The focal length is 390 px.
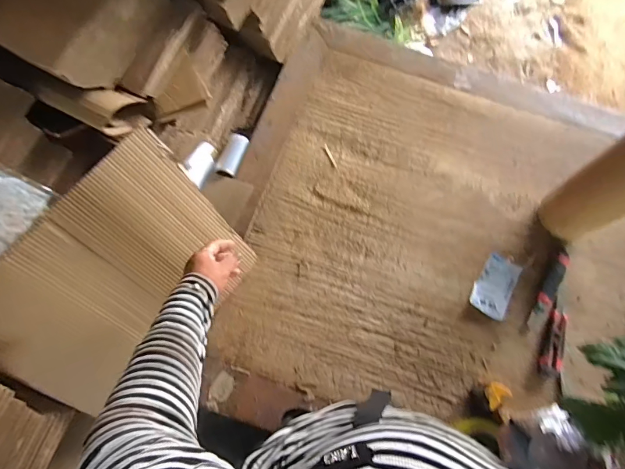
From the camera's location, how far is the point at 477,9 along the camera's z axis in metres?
1.803

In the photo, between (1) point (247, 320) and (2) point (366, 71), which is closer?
(1) point (247, 320)

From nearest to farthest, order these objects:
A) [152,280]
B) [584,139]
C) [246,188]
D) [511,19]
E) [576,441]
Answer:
1. [576,441]
2. [152,280]
3. [246,188]
4. [584,139]
5. [511,19]

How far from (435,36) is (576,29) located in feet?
2.079

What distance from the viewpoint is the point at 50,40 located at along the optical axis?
20.56 inches

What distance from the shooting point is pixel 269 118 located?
94.7 cm

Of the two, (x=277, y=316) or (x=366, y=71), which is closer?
(x=277, y=316)

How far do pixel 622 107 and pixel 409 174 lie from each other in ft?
4.859

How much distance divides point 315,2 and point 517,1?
1.358 m

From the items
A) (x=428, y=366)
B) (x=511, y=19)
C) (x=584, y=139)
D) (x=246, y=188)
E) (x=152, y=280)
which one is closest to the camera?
(x=152, y=280)

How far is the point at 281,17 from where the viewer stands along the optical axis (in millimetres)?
935

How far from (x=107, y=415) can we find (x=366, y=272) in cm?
57.4

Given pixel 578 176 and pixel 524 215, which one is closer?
pixel 578 176

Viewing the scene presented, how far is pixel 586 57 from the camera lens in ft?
5.781

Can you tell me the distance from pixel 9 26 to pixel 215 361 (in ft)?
2.009

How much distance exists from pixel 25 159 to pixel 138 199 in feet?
0.550

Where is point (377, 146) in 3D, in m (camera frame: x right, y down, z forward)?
(0.154, -0.208, 0.943)

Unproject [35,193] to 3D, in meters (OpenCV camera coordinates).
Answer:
(-0.424, -0.062, 0.595)

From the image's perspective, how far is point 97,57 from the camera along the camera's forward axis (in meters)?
0.564

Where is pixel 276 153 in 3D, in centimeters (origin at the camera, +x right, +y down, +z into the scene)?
(-8.4, -18.6, 91.6)

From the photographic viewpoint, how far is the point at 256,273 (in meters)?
0.819

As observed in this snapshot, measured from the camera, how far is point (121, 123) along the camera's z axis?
68.5 centimetres

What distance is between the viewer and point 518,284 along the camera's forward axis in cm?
83.7
